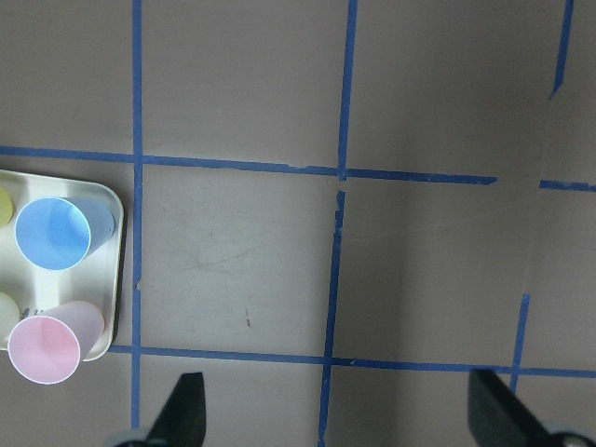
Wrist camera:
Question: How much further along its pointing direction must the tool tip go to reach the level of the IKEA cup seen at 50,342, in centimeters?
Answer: Close to 29.7 cm.

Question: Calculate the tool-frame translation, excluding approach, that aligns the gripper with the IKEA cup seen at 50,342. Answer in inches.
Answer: Go 11.2 in to the left and 4.0 in down.

